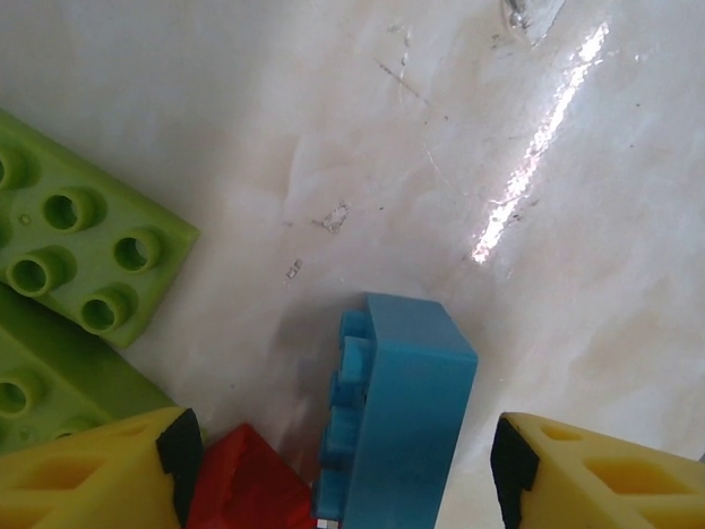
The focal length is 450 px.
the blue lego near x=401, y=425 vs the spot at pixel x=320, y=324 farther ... The spot at pixel x=320, y=324.
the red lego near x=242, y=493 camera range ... 0.099 metres.
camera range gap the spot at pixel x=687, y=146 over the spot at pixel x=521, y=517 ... 0.024 metres.
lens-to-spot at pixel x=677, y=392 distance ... 0.120 metres.
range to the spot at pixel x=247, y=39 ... 0.096 metres.
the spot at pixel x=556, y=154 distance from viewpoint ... 0.105 metres.
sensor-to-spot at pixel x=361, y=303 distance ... 0.111 metres.
